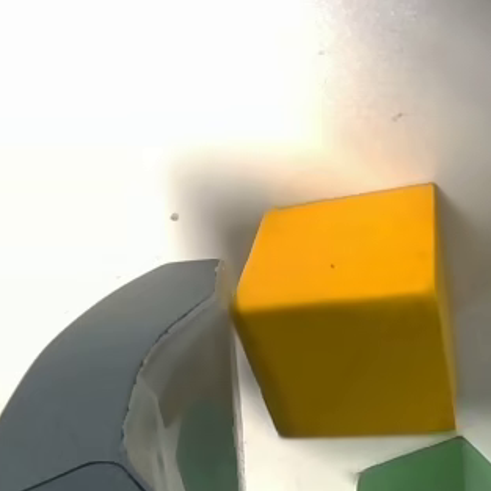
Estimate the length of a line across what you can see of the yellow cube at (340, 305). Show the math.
True span ~ 5.4 cm
Opposite edges: (328, 200), (356, 435)
Apparent span = sqrt((356 - 328)**2 + (435 - 200)**2) = 237 px
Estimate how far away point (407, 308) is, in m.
0.108
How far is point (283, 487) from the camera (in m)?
0.228
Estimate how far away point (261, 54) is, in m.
0.129
